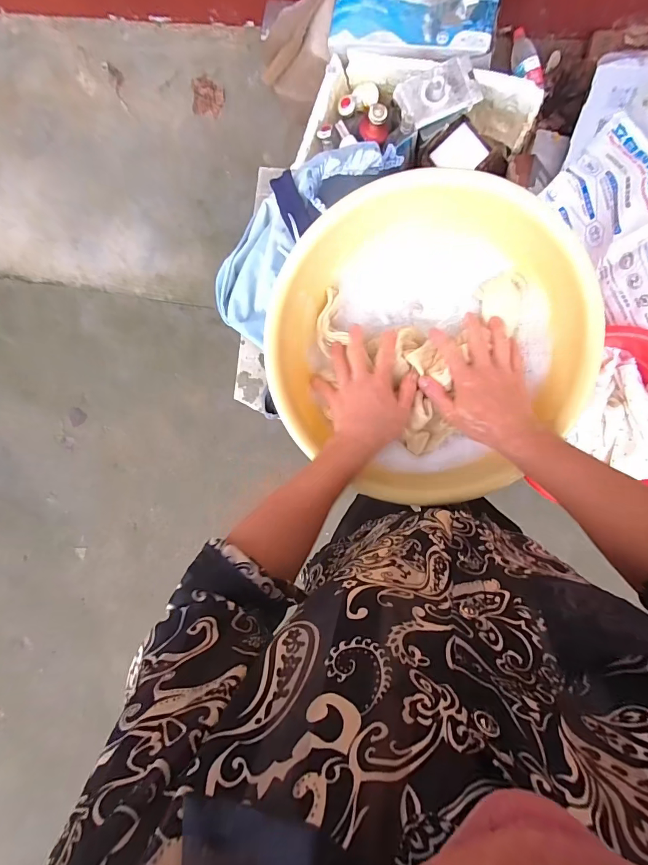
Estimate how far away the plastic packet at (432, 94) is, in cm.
101.6
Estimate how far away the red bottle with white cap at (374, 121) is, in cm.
107.5
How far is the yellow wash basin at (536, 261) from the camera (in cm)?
51.8
